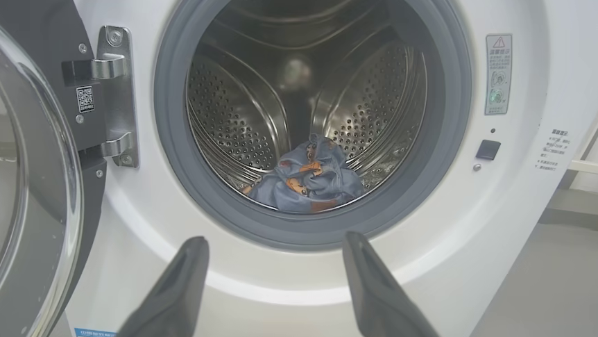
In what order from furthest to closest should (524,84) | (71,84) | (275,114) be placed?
(275,114) > (524,84) > (71,84)

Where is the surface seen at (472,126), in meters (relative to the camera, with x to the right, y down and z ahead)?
(0.183, -0.044, 0.363)

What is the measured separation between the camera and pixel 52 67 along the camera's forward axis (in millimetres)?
232

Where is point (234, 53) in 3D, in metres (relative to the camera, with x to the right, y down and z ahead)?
(-0.114, -0.202, 0.596)

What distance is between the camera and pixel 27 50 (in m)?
0.212

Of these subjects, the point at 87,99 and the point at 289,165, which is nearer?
the point at 87,99

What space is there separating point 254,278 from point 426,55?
329 millimetres

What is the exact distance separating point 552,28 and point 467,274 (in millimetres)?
288

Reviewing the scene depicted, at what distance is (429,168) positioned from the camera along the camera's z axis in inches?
14.99

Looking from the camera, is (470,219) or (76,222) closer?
(76,222)

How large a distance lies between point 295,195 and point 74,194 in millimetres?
311

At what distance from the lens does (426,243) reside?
426 millimetres

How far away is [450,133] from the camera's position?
0.362 meters

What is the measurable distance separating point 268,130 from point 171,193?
313 mm

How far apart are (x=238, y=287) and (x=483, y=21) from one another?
398 mm

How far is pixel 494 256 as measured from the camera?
41.8 centimetres

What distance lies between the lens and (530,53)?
1.077 feet

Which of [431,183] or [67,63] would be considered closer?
[67,63]

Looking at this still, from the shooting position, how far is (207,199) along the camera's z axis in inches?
14.97

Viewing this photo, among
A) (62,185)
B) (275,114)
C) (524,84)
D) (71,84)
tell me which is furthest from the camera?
(275,114)

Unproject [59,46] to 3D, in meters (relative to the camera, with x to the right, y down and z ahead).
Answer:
(-0.172, -0.088, 0.234)

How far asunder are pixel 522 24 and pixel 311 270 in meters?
0.348

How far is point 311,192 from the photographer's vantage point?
18.77 inches
